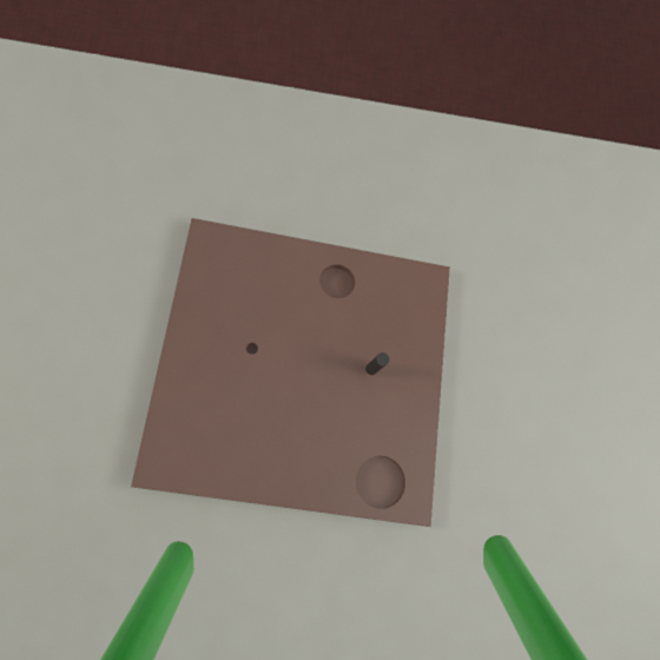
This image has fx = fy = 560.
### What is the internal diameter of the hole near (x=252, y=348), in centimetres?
0.6

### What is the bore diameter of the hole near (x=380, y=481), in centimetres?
2.6

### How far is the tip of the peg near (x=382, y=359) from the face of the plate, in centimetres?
2.5

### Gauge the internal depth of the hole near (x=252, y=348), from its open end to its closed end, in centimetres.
0.5

